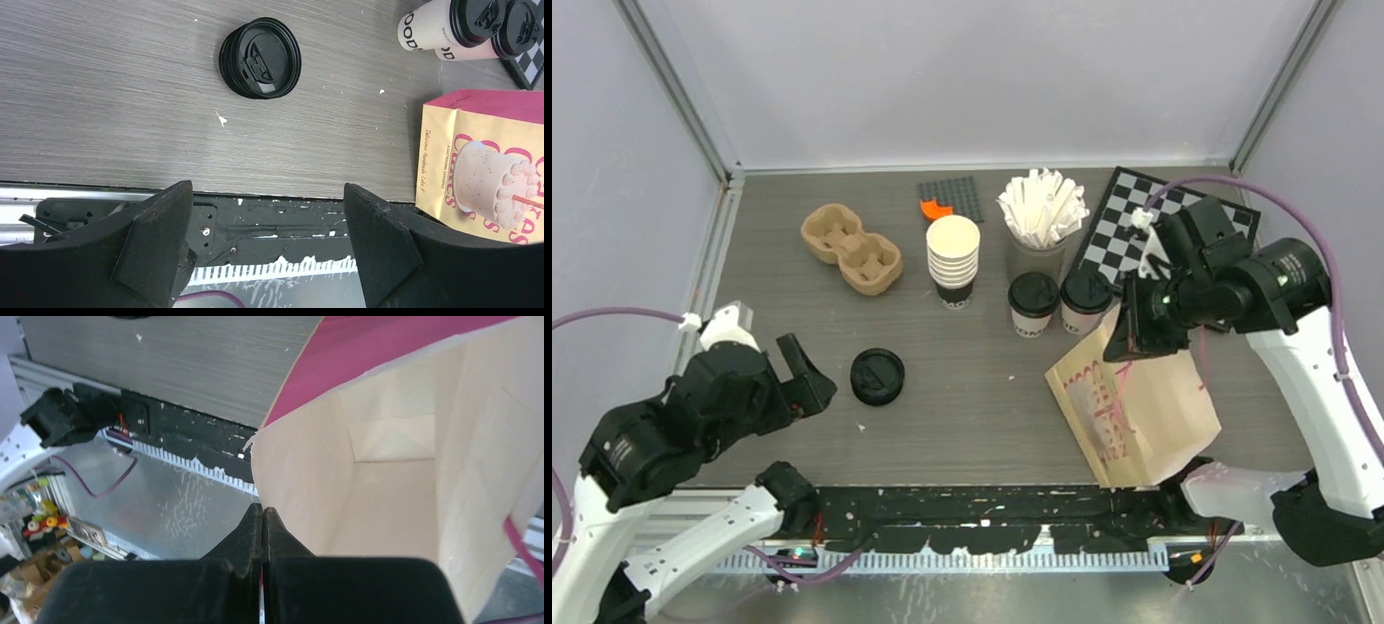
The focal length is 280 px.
Is the closest approach of the TCP's axis to the loose black lid at (260, 57) within 3 cm? (Y/N)
N
Robot, how far forward along the tool axis is the loose black lid at (260, 57) from your fingertips? (Unit: centimetres) A rough figure will do.
22 cm
